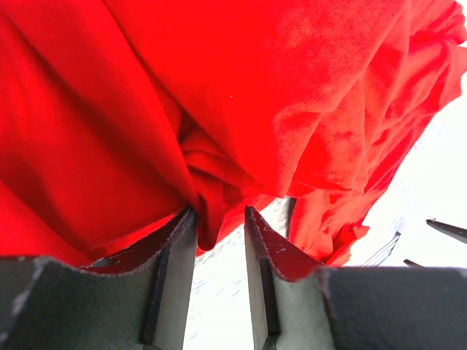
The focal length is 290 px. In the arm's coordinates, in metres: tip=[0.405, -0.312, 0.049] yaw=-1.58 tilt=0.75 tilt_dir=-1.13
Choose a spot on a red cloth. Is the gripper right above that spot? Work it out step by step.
Red cloth: at (144, 109)
Spot straight below the gripper: (216, 206)
Error right in the image ≈ -0.024 m
Error up in the image ≈ 0.055 m
Image right, in the arm's axes = (cos(yaw), sin(yaw)) = (cos(-1.58), sin(-1.58)) = (-0.009, -1.000)
Image up, in the arm's axes = (-sin(yaw), cos(yaw)) = (1.000, -0.009)
Move = error right · image right + error up · image up = -0.024 · (-0.009, -1.000) + 0.055 · (1.000, -0.009) = (0.055, 0.024) m
New position = tip + move = (0.405, -0.312) + (0.055, 0.024) = (0.460, -0.288) m
Length of the move = √(0.055² + 0.024²) = 0.060 m
Lined up (within 0.02 m)? 0.060 ≥ 0.02, so no
